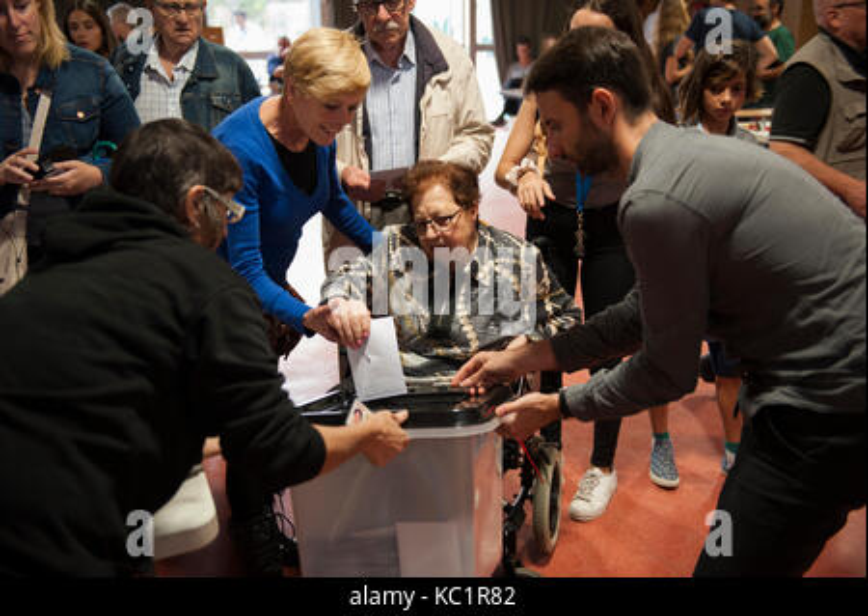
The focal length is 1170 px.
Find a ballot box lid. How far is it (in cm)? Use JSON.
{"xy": [417, 406], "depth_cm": 270.1}
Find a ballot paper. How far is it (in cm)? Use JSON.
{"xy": [379, 364], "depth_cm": 283.9}
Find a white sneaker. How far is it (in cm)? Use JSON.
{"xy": [593, 495], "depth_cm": 378.4}
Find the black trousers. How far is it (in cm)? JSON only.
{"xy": [600, 296], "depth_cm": 362.6}
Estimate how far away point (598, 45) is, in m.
2.457
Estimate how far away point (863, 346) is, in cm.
232.5
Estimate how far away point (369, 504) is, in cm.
260.4
